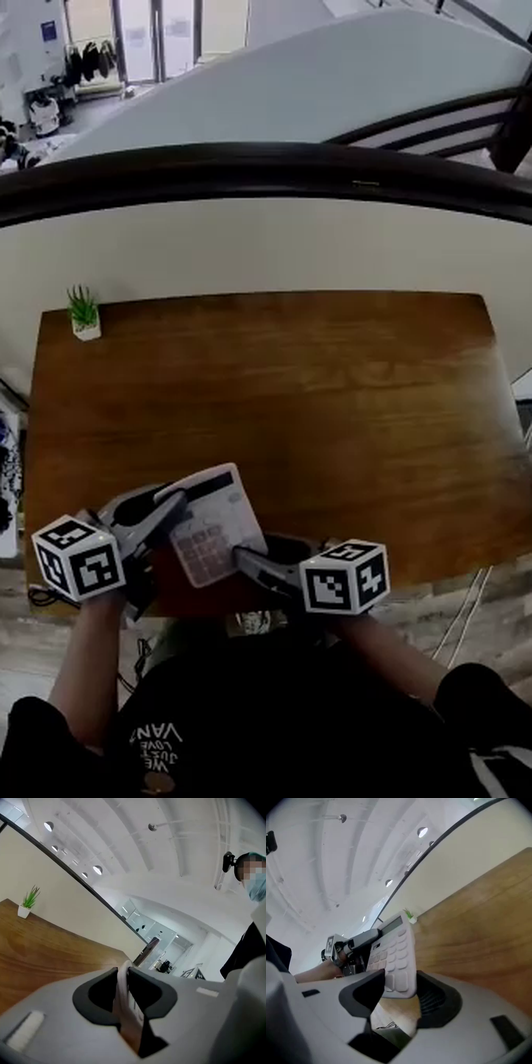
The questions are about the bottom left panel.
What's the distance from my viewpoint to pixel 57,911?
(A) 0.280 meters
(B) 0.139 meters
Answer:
A
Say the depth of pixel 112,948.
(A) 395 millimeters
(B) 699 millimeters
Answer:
B
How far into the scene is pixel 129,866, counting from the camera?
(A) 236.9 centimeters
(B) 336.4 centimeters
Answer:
B
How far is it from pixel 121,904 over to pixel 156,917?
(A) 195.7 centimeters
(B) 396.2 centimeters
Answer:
A
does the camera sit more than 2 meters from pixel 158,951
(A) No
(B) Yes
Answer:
B
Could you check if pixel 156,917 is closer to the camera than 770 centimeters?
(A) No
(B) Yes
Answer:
B
